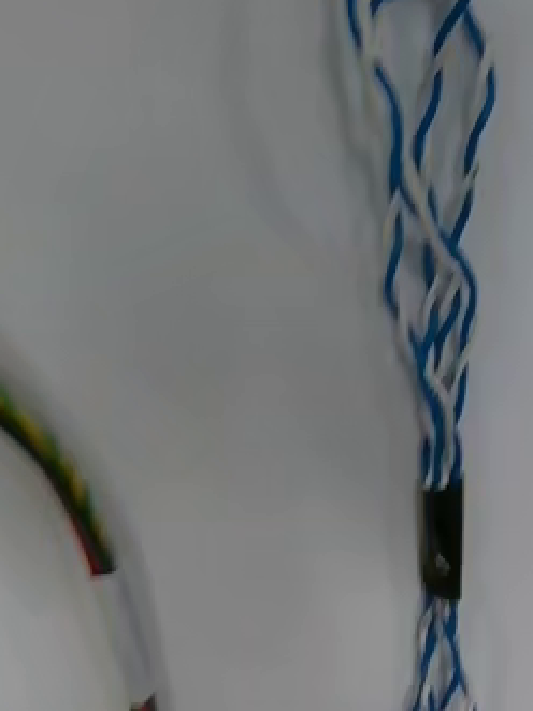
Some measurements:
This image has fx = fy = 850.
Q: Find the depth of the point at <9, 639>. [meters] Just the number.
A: 0.133
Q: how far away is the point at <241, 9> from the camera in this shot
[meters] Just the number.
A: 0.107
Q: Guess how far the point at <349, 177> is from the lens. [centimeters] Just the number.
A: 11.2
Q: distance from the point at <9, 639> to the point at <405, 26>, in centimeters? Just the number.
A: 10.5
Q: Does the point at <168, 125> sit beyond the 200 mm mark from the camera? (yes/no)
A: no
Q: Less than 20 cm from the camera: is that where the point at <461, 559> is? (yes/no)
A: yes
